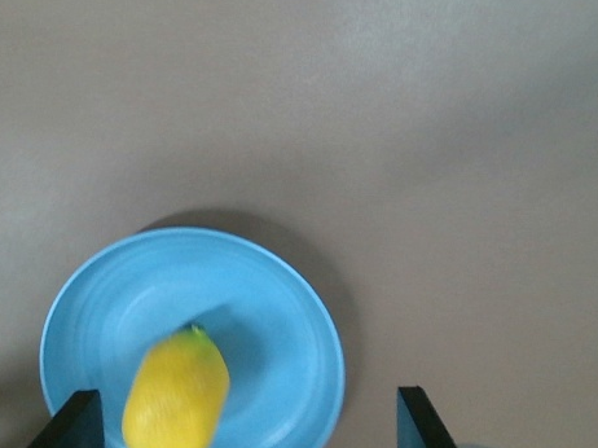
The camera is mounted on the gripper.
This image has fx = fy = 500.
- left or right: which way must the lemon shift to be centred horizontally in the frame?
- Right
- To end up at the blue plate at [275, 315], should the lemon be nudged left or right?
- Right
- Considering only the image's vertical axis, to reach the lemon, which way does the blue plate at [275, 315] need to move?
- Down
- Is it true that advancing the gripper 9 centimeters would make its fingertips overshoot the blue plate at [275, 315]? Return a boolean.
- False
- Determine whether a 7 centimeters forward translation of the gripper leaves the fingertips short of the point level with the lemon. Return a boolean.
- True
